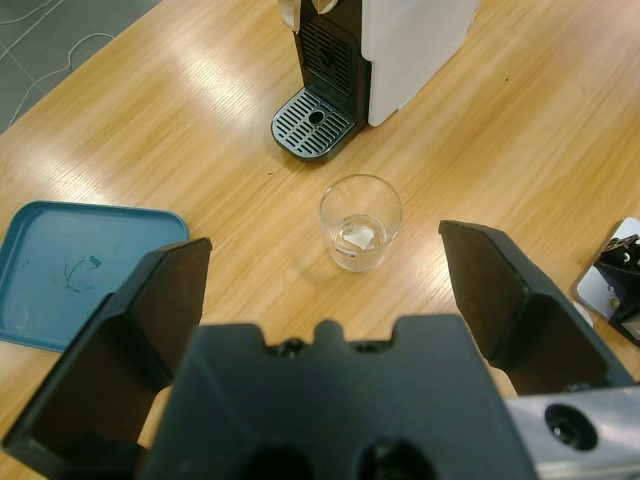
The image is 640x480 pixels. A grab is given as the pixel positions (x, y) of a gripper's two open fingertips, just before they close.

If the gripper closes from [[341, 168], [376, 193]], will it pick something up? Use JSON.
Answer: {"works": false, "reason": "finger_hits_object"}

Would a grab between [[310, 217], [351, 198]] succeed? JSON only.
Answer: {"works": false, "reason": "finger_hits_object"}

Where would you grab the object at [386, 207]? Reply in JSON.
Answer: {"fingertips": [[313, 217], [410, 224]]}

